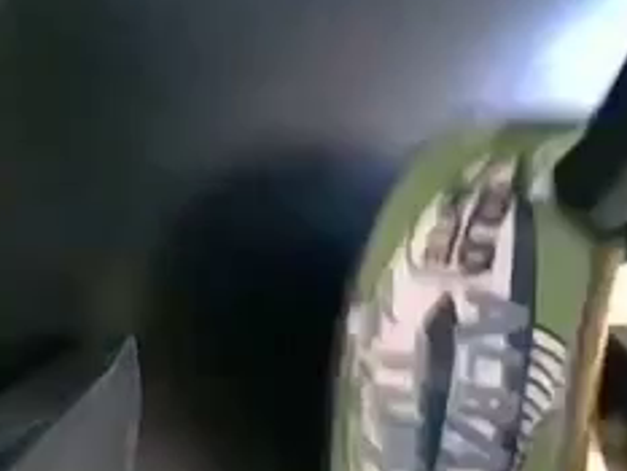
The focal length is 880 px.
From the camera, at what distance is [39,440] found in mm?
76

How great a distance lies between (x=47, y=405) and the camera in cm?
8.2

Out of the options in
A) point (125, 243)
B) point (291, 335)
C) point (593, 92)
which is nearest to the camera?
point (125, 243)

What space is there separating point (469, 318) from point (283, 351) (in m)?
0.044

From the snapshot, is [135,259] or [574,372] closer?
[574,372]

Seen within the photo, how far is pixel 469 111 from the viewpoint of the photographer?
0.172 metres

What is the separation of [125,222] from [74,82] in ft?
0.063

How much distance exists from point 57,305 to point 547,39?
0.133 metres

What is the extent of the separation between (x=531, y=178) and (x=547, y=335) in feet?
0.061

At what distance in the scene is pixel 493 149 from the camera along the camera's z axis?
0.107 m

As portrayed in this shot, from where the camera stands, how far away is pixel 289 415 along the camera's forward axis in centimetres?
13.4

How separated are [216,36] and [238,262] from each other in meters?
0.033

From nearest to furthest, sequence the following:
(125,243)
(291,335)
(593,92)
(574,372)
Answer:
(574,372), (125,243), (291,335), (593,92)

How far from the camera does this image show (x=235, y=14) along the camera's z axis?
0.129m

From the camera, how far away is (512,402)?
9.2 centimetres

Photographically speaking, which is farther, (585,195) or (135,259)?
(135,259)

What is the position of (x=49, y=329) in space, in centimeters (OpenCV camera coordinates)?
(-3.2, 1.1, 10.6)

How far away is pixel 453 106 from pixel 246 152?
5.5cm

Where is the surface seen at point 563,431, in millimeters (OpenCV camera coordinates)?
(25, 20, 89)

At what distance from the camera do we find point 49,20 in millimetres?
107

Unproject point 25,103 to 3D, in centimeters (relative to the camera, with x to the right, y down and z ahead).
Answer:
(-3.5, -1.6, 10.4)

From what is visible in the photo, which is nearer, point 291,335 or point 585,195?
point 585,195

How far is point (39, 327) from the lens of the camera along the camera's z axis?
0.344 feet
